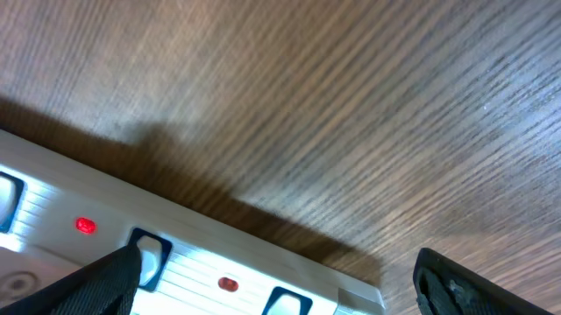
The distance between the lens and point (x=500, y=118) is 0.087 m.
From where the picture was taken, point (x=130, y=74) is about 0.095 m away.
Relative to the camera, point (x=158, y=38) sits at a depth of 0.089 m.
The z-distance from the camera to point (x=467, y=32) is 0.079 m.
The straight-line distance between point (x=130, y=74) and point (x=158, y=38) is 0.016 m.
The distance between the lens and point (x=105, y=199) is 0.095 m.
